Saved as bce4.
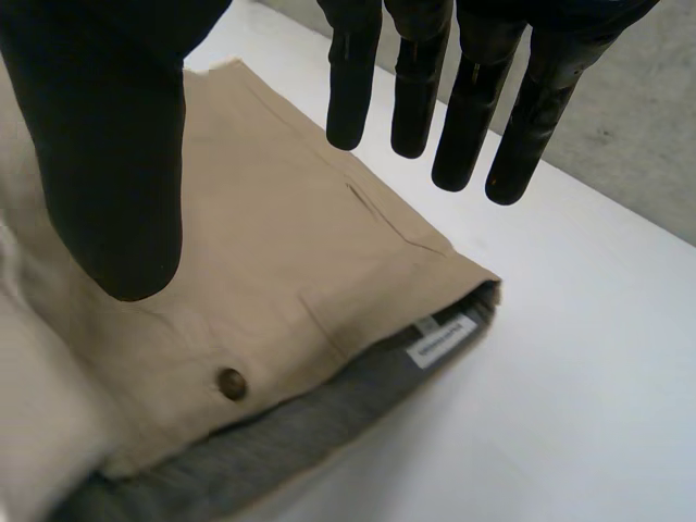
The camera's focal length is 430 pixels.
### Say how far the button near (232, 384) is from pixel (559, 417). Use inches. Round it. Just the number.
9

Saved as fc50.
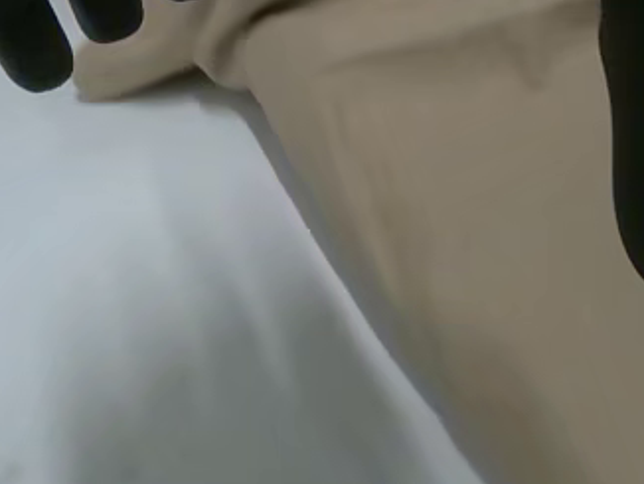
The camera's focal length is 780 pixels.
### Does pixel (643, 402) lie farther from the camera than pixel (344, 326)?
no

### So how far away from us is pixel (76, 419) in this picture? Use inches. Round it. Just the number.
10

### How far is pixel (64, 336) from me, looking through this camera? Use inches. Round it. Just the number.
11

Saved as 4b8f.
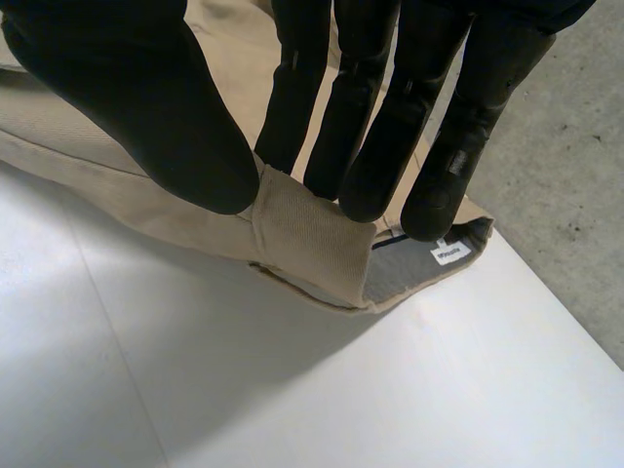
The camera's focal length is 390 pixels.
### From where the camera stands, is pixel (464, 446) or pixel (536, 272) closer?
pixel (464, 446)

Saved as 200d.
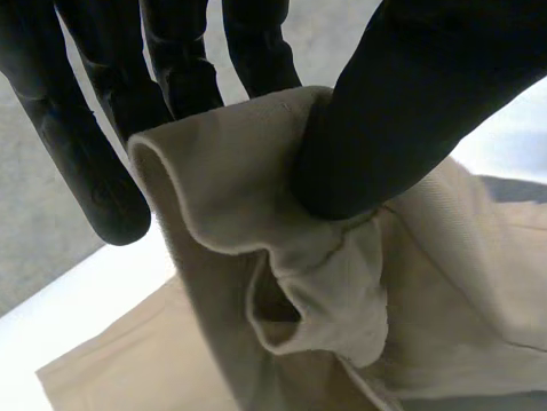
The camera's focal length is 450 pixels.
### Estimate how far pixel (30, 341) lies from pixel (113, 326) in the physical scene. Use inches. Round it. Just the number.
6

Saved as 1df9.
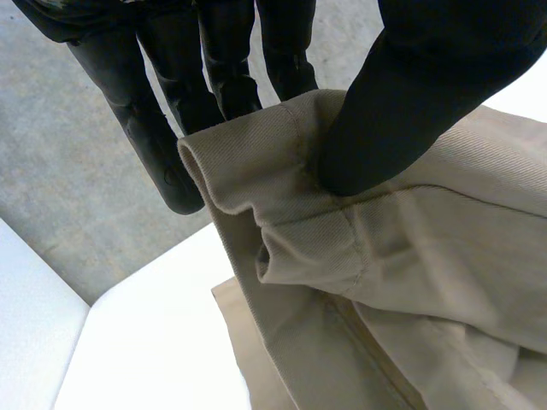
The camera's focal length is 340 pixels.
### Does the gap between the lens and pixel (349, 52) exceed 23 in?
yes

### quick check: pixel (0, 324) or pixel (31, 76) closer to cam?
pixel (0, 324)

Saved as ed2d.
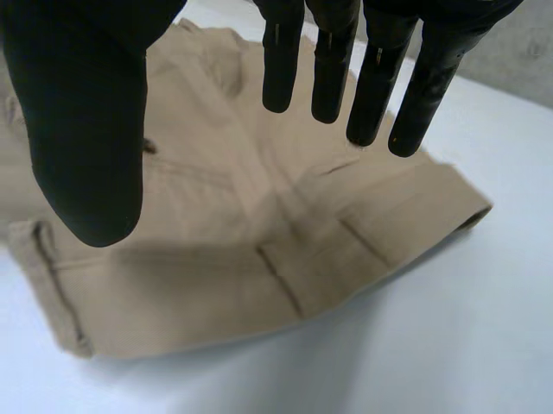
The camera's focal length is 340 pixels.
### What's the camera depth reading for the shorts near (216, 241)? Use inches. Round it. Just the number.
9

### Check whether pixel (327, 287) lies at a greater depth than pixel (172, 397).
yes

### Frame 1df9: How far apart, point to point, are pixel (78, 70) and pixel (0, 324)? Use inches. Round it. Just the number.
17

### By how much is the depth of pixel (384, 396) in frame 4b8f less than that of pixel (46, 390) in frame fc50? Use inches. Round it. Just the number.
2

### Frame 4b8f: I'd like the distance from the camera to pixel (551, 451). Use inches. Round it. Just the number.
11

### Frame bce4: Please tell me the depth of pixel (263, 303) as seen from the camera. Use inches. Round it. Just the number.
12

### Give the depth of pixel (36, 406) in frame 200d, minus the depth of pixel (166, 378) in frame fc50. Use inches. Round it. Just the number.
7

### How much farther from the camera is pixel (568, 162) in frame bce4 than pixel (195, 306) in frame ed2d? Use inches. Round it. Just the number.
19

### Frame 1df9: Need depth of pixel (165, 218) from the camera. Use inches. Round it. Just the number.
28

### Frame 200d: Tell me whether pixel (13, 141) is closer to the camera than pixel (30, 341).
no

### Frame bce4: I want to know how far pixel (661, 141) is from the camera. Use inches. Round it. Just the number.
23

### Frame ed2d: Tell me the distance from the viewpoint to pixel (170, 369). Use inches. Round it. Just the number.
7

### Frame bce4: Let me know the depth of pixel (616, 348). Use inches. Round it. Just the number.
15

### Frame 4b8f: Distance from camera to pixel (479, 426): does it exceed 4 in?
yes

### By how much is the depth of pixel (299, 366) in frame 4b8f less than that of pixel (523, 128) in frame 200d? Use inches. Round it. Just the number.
12

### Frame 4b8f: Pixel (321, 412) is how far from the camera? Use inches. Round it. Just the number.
7

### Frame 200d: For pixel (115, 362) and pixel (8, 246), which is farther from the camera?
pixel (8, 246)

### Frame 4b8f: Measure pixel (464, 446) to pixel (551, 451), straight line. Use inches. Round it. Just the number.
4

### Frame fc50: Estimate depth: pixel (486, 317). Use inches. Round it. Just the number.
9

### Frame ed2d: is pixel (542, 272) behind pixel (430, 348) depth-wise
yes

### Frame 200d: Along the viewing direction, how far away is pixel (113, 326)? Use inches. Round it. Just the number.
20

